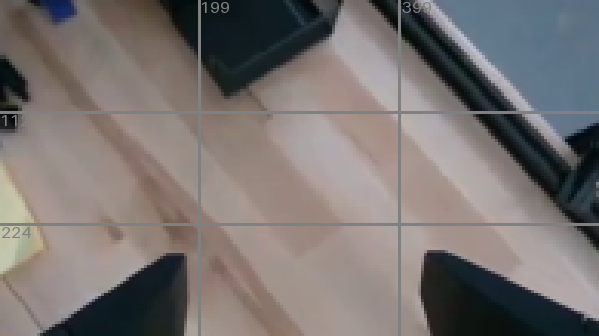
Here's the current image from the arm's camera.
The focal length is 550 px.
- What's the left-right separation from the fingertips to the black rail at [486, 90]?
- Right: 15.7 cm.
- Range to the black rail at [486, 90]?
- 41.9 cm.
